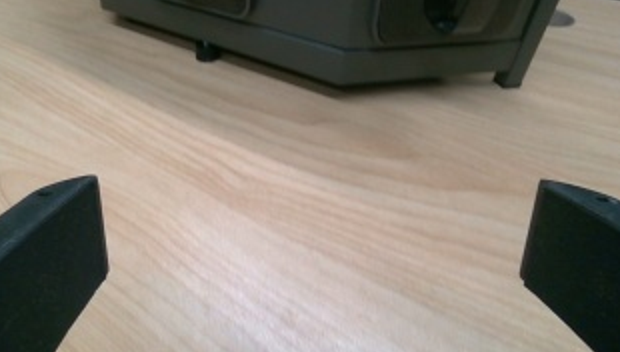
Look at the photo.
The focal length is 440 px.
Question: the camera and the point at <443, 241> less than 0.3 m apart?
Answer: Yes.

Question: Work out which of the point at <279, 93> and the point at <585, 53> is closer to the camera.
Answer: That's the point at <279, 93>.

Question: Has the point at <281, 301> got more than 0.07 m of space between it and the camera?
Answer: Yes.

